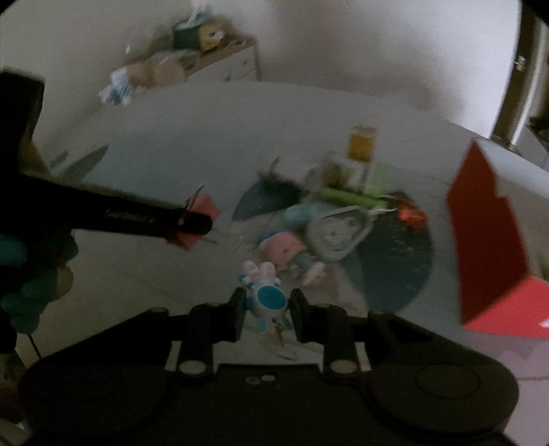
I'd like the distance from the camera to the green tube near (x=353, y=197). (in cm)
29.3 cm or so.

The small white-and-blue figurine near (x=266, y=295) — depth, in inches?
Estimated at 5.2 in.

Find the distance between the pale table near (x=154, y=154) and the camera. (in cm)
The depth is 41.5 cm.

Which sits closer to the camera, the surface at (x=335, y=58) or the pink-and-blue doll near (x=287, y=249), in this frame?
The pink-and-blue doll near (x=287, y=249) is closer.

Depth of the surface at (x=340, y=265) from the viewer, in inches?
It's roughly 10.1 in from the lens.

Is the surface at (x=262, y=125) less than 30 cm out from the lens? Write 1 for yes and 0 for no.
0

